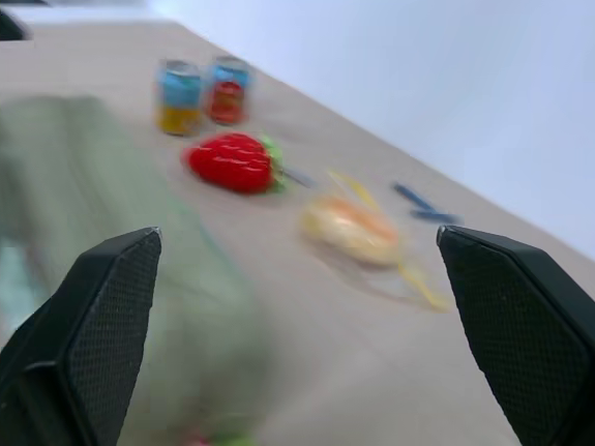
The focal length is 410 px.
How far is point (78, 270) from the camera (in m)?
0.073
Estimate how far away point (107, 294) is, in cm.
7.0
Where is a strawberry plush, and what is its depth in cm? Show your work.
Location: (237, 161)
Edge pixels: (186, 162), (279, 162)
Size in the image = 279 - 186 = 93 px
Actual size ~ 11.1 cm
Distance = focal length * actual size / size in the image = 410 * 11.1 / 93 = 48.9 cm
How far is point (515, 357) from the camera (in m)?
0.072
